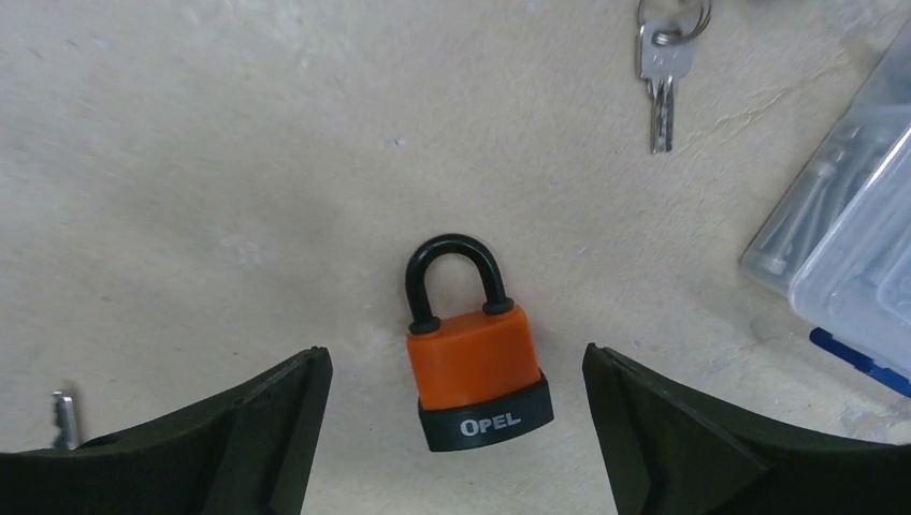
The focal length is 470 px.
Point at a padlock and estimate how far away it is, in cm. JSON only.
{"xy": [479, 376], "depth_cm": 15.4}
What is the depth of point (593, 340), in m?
0.178
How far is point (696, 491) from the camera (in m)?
0.077
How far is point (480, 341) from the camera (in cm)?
15.3
